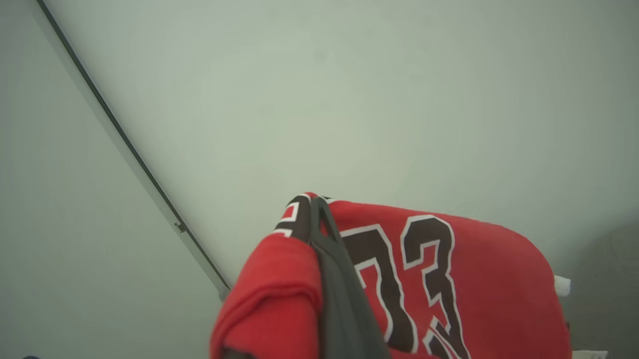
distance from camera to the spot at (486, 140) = 352 mm
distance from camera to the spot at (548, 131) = 315 mm
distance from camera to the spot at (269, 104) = 470 mm
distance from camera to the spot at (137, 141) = 641 mm
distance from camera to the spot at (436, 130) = 374 mm
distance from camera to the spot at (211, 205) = 685 mm
